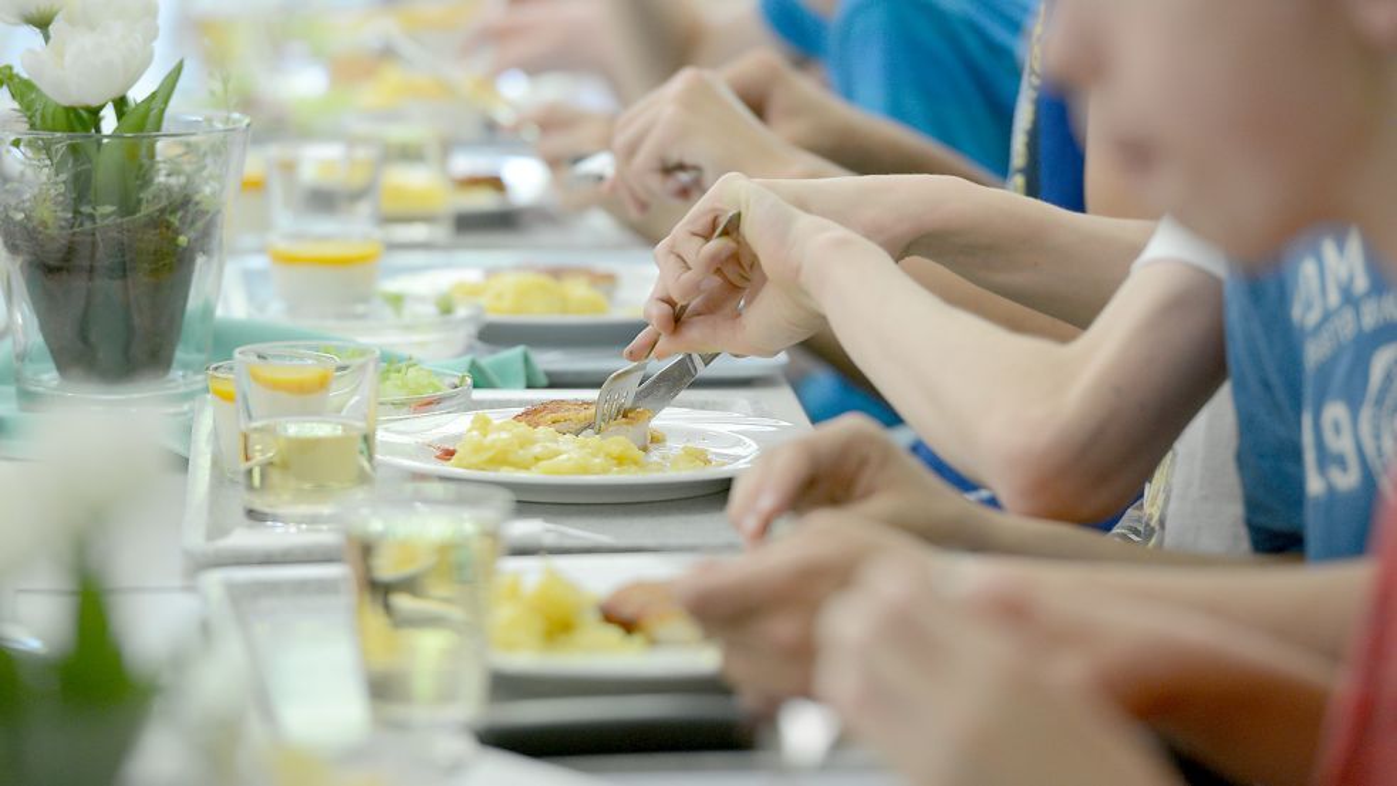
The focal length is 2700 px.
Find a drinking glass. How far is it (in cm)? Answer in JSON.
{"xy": [427, 597], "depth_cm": 122.2}
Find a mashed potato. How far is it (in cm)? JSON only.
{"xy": [562, 451], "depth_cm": 155.3}
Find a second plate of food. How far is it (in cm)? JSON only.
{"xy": [583, 459], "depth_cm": 153.4}
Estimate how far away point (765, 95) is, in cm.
230.8
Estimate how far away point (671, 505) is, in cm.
154.0
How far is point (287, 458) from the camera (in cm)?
146.3
